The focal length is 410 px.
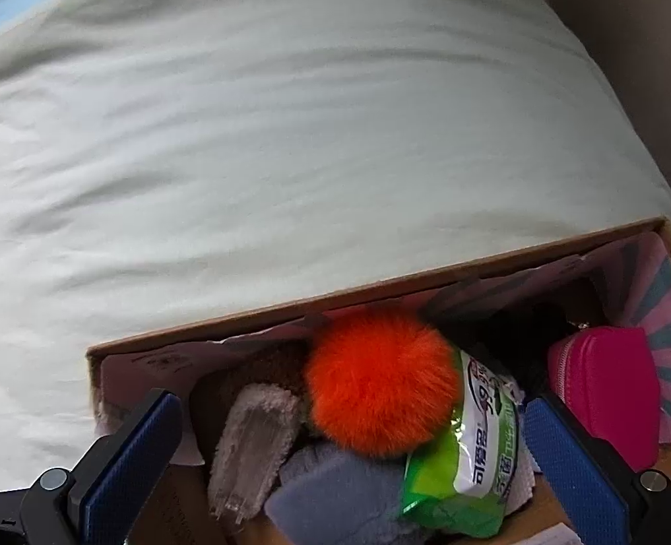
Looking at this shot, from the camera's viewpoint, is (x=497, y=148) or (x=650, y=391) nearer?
(x=650, y=391)

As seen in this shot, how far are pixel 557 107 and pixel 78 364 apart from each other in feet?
1.51

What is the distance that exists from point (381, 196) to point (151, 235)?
0.17 metres

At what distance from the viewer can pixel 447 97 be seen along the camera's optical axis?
316 millimetres

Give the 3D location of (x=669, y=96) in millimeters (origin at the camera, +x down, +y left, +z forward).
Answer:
(-248, -453, 376)

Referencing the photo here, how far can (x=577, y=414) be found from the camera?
0.19 m

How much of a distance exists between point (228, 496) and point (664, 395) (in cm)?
27.5

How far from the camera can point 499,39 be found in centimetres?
34.1

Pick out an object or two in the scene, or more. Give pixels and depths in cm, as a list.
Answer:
- beige fuzzy cloth (253,441): 20.3 cm
- pale green duvet (222,138): 30.4 cm
- pink pouch (606,395): 18.3 cm
- grey-blue plush cloth (342,508): 16.3 cm
- orange pompom (378,379): 16.3 cm
- green wipes pack (467,456): 16.4 cm

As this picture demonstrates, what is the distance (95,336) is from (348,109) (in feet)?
0.87

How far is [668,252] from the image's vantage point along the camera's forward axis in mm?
172

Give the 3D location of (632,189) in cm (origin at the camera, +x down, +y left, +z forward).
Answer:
(-7.6, -26.3, 28.6)

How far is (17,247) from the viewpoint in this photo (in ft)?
0.93

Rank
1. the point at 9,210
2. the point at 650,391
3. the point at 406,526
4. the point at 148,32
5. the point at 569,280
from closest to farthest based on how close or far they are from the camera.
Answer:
the point at 406,526 < the point at 650,391 < the point at 569,280 < the point at 9,210 < the point at 148,32

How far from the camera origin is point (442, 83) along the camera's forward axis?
32.1 cm

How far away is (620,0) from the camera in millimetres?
385

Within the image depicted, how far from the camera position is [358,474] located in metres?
0.17

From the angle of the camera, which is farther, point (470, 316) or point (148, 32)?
point (148, 32)
